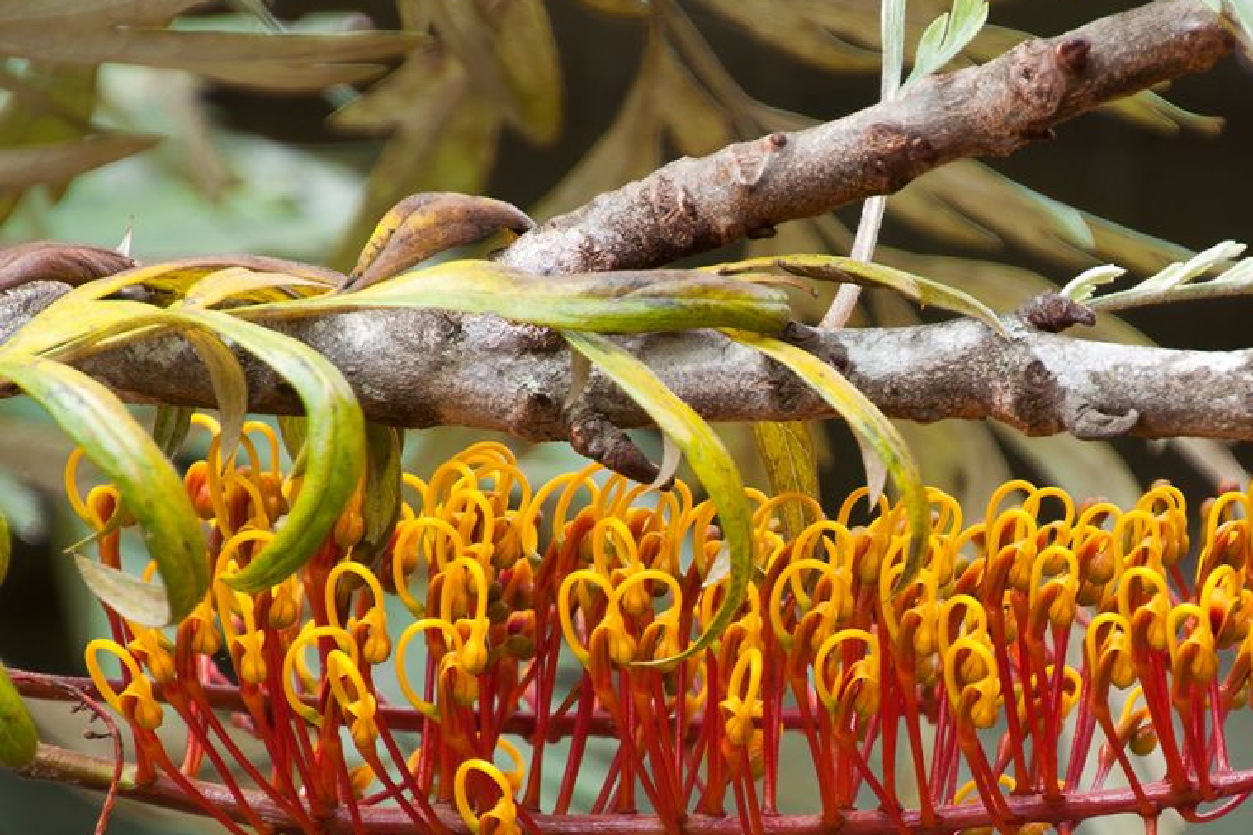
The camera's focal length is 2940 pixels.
The straight-line distance between the yellow pistil loop located at (401, 660) and the orange flower cluster located at (841, 685) is four centimetres.
